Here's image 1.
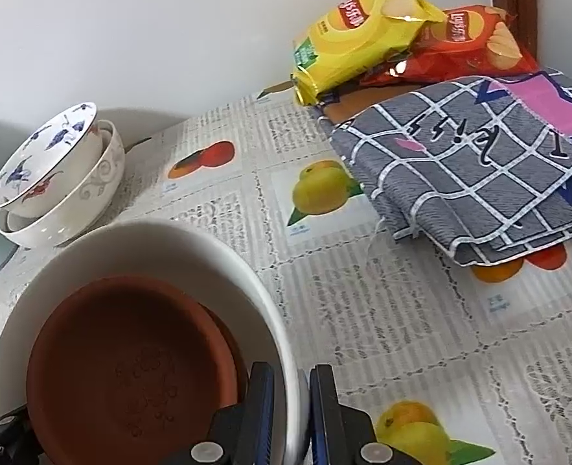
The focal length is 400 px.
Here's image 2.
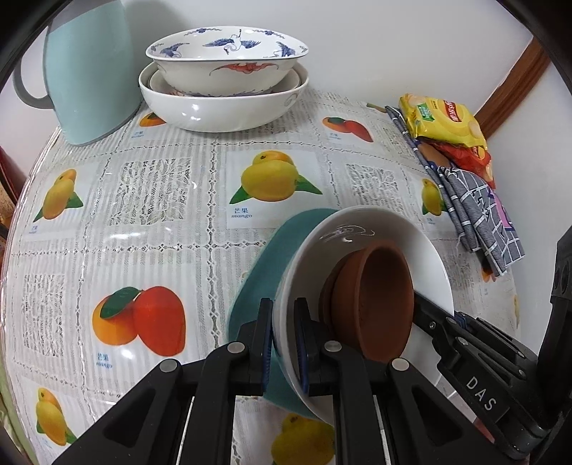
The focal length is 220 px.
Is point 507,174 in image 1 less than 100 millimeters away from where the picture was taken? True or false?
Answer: false
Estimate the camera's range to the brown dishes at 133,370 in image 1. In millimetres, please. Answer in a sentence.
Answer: The brown dishes at 133,370 in image 1 is at a depth of 124 millimeters.
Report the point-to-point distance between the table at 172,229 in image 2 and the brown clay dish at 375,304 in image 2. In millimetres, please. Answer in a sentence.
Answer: The distance of the table at 172,229 in image 2 from the brown clay dish at 375,304 in image 2 is about 162 millimeters.
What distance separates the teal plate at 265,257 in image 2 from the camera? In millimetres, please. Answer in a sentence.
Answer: The z-distance from the camera to the teal plate at 265,257 in image 2 is 141 millimeters.
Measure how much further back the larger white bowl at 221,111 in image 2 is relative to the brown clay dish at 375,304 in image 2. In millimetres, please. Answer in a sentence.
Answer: Behind the brown clay dish at 375,304 in image 2, at a greater camera distance, sits the larger white bowl at 221,111 in image 2, by 30 millimeters.
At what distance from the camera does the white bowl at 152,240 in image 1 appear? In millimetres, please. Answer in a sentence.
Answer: As far as I can tell, the white bowl at 152,240 in image 1 is 132 millimeters from the camera.
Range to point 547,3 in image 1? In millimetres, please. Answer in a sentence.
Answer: The photo places point 547,3 in image 1 at a depth of 419 millimeters.
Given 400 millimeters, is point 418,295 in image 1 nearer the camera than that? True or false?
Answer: true
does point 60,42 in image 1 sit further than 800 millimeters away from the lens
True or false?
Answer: false
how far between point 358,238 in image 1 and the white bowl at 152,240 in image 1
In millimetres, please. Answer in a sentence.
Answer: Between point 358,238 in image 1 and the white bowl at 152,240 in image 1, the distance is 213 millimeters.
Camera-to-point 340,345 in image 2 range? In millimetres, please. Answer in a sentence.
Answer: From the lens, point 340,345 in image 2 is about 78 millimeters away.
